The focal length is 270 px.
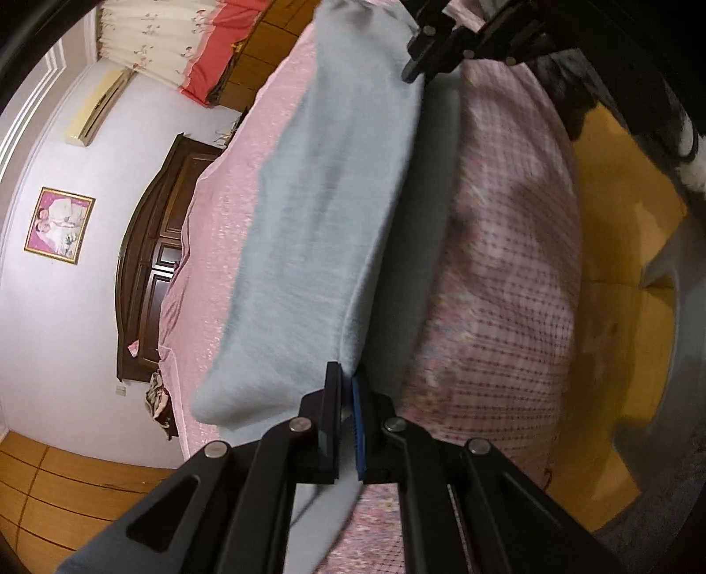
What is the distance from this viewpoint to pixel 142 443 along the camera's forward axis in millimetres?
1533

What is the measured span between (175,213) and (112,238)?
0.547m

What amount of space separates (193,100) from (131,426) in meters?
2.705

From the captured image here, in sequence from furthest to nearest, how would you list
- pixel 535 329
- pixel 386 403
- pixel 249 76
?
1. pixel 249 76
2. pixel 535 329
3. pixel 386 403

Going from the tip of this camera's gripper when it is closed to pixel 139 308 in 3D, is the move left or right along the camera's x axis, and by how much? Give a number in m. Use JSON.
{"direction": "left", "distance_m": 1.462}

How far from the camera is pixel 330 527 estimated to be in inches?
4.81

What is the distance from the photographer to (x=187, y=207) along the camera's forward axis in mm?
1696

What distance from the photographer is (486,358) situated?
118 mm

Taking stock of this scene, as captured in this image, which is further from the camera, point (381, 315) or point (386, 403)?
point (381, 315)

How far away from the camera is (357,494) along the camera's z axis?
125 mm

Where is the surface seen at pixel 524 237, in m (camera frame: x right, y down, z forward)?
(0.093, -0.032, 0.114)

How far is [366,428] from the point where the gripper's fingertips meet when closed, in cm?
5.3

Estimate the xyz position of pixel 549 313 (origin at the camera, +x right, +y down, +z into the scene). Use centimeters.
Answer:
(11.4, 0.7, 11.9)

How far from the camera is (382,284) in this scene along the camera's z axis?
0.447 ft

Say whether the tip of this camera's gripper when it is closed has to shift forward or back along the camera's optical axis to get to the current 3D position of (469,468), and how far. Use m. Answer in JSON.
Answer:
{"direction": "back", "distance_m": 0.074}

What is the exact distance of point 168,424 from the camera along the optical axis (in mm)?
1336

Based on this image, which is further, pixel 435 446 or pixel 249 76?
pixel 249 76

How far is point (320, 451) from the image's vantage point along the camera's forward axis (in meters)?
0.071

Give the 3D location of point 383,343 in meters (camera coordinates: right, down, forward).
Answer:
(0.020, 0.021, 0.132)

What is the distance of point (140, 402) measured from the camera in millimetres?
1548

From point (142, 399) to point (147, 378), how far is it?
0.196 m

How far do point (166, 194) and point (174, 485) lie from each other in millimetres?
2166

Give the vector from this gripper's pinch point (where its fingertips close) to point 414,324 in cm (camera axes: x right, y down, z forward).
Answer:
(3.5, -2.2, 0.0)

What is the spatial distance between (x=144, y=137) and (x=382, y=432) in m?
2.449

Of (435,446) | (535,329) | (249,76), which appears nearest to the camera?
(435,446)

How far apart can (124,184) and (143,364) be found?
4.474 feet

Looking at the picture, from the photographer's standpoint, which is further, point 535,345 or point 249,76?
point 249,76
